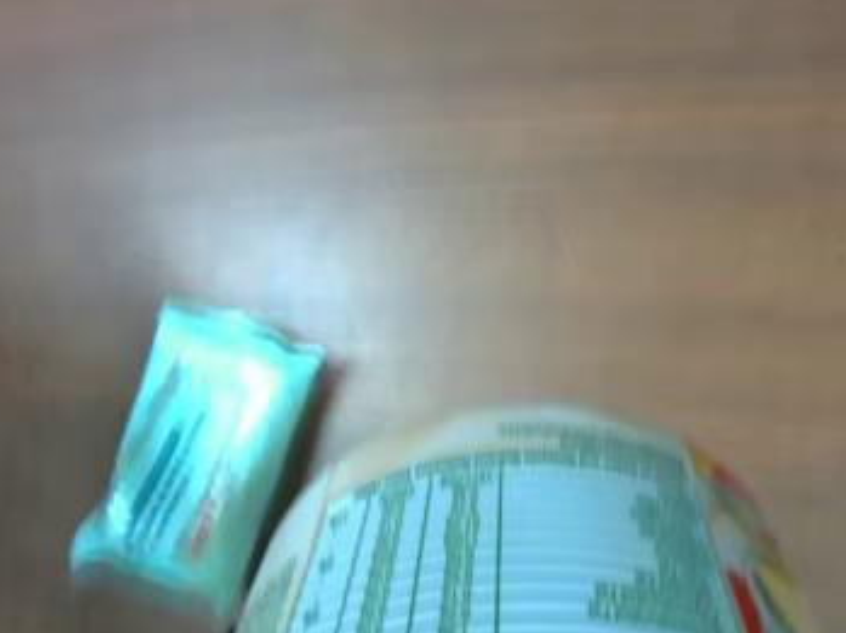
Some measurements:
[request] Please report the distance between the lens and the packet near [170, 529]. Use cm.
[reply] 33.6 centimetres.
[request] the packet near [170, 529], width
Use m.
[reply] 0.072 metres.
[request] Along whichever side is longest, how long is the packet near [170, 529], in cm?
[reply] 12.5 centimetres.
